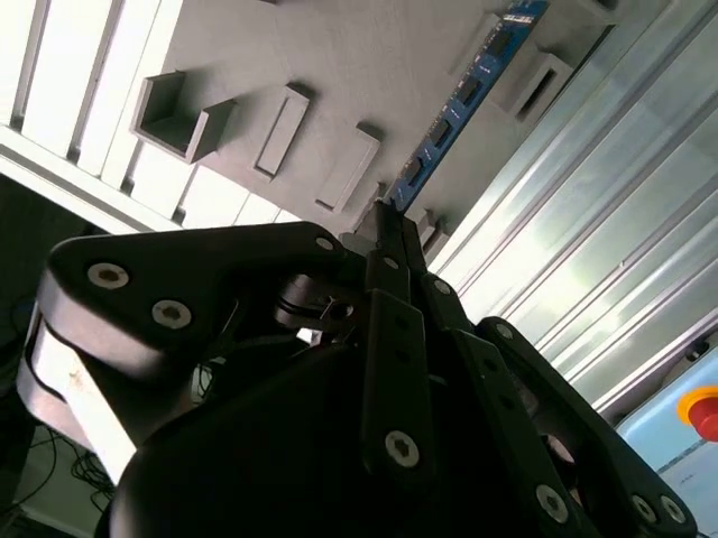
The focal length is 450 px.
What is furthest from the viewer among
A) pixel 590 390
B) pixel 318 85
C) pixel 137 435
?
pixel 590 390

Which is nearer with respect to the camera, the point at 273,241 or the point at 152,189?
the point at 273,241

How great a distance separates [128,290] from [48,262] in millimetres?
13

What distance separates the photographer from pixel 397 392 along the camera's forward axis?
74mm

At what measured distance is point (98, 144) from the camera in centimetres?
29.5

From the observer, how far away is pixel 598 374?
1.126ft

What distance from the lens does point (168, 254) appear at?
0.274 ft

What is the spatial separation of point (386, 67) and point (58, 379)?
22.9 centimetres

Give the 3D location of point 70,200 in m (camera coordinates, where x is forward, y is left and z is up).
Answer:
(0.314, 0.205, 0.047)

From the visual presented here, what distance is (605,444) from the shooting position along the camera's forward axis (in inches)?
3.64

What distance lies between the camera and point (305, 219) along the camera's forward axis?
29.9 centimetres

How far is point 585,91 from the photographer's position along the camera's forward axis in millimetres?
253

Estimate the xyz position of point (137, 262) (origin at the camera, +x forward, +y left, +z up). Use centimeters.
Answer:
(7.8, 3.9, 0.1)

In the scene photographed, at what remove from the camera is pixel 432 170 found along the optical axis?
15.9cm

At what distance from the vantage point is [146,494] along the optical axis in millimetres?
51

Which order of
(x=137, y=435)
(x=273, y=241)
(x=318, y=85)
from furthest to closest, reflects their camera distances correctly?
(x=318, y=85), (x=273, y=241), (x=137, y=435)

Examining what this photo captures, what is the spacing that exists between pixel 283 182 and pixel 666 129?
9.19 inches

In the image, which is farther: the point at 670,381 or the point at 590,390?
the point at 590,390

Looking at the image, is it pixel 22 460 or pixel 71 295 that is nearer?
pixel 71 295

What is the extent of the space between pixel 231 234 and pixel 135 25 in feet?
0.766

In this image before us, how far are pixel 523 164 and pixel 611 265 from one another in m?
0.098

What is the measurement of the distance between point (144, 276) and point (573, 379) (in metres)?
0.352

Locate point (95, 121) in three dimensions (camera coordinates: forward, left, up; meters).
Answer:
(0.289, 0.172, 0.095)
